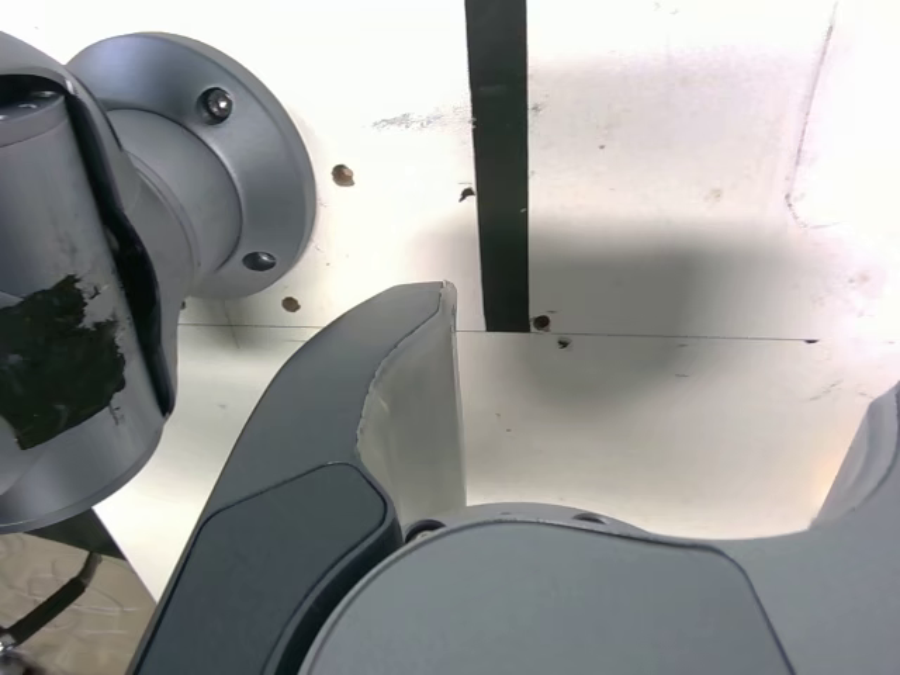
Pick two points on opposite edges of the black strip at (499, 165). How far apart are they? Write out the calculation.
Physical size ~ 1.9 cm
Endpoints: (476, 167), (528, 164)
Apparent size = sqrt((528 - 476)**2 + (167 - 164)**2) = 52 px
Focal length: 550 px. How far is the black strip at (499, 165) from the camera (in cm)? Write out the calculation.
Distance = focal length * physical size / apparent size = 550 * 1.9 / 52 = 20.1 cm
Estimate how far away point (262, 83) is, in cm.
20.0
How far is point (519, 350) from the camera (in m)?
0.252
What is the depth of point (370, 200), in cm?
22.1
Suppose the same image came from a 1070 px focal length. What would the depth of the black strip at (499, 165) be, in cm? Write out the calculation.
Distance = focal length * physical size / apparent size = 1070 * 1.9 / 52 = 39.1 cm
